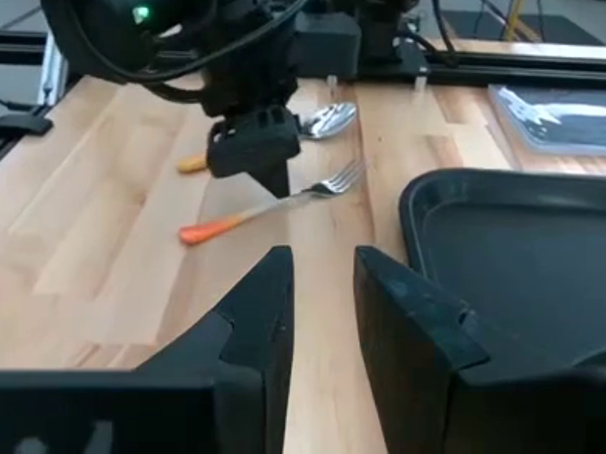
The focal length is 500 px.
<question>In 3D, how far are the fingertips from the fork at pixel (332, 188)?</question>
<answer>Approximately 31.8 centimetres</answer>
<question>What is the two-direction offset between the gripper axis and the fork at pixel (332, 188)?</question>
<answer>Right: 3.1 centimetres, then down: 10.2 centimetres</answer>
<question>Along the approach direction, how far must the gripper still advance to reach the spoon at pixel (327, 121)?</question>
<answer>Approximately 41.4 centimetres</answer>
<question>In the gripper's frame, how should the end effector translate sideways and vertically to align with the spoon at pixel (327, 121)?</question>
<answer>Right: 3.5 centimetres, then down: 7.4 centimetres</answer>
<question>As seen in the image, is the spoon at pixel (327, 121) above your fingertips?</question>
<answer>Yes</answer>
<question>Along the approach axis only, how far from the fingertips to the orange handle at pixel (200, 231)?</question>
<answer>Approximately 23.9 centimetres</answer>
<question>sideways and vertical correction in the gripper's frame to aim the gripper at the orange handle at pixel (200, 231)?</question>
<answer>Left: 7.2 centimetres, then down: 11.3 centimetres</answer>
